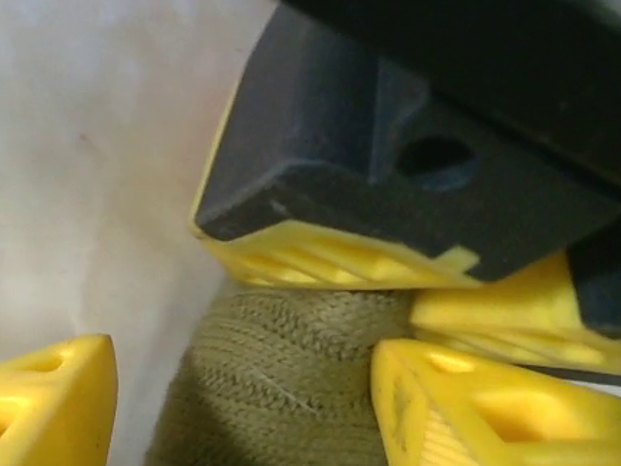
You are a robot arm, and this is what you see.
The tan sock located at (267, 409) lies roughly 0.8 centimeters from the fingertips.
